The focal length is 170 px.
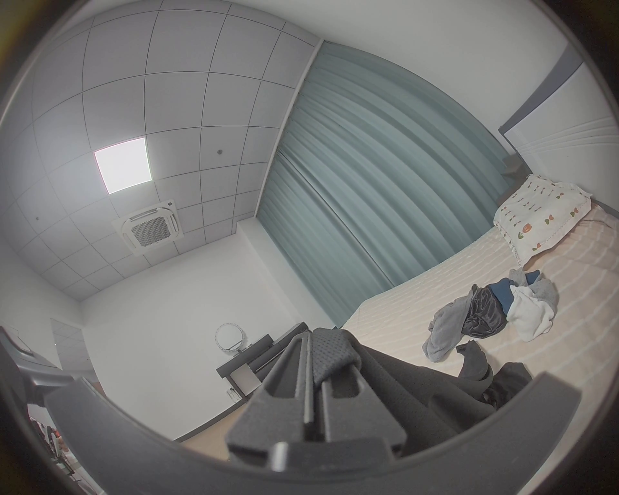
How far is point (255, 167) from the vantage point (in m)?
2.429

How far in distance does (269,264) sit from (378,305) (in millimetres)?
2208

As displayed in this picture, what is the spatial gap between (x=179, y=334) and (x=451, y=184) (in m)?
4.047

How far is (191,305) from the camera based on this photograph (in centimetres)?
249.0

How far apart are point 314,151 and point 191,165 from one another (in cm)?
155.3

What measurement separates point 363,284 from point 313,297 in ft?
4.137

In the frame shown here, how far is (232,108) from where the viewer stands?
56.26 inches

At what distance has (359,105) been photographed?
131.7 centimetres

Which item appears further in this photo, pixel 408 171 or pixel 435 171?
pixel 408 171

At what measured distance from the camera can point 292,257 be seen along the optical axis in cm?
311.6

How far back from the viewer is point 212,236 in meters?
3.102

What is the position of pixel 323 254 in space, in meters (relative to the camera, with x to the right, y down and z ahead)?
(0.221, 0.102, 2.481)

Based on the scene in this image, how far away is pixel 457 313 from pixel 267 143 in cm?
273.4

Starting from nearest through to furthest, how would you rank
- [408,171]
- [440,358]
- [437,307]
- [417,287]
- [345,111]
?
1. [440,358]
2. [437,307]
3. [417,287]
4. [408,171]
5. [345,111]

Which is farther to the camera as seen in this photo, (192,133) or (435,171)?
(192,133)

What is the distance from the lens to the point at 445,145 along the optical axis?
98.7 centimetres

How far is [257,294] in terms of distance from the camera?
3.089m

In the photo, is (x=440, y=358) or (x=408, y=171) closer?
(x=440, y=358)

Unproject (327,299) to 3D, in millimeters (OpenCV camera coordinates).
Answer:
(319, 896, 2823)

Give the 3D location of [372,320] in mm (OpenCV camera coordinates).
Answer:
(502, 573, 1216)

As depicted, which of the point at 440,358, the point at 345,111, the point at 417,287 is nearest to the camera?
the point at 440,358

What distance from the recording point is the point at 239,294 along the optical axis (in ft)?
9.662

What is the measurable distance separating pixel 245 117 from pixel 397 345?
256.4cm
